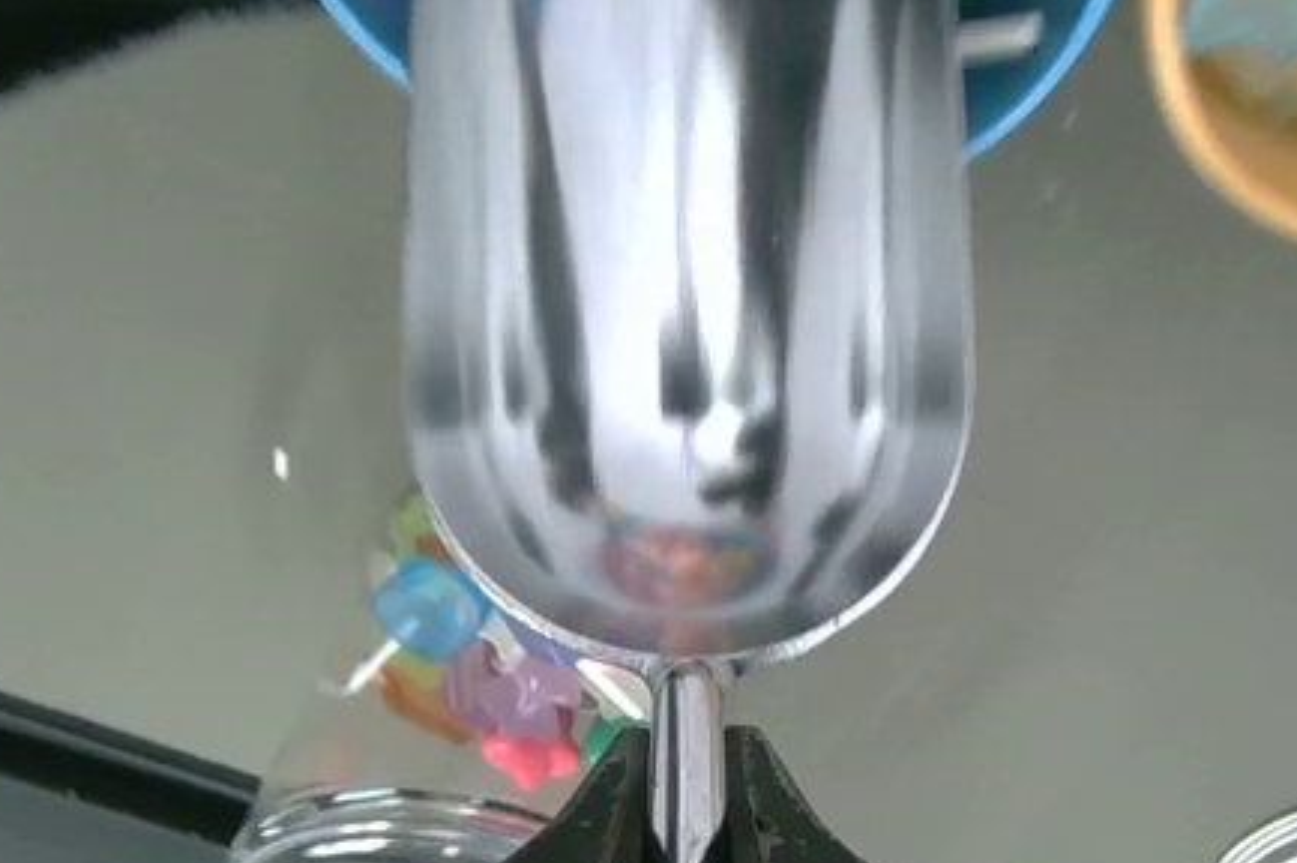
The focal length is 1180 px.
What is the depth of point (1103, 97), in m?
0.183
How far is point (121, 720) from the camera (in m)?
0.320
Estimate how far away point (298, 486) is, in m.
0.255
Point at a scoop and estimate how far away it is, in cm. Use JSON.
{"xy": [693, 310], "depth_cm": 9.9}
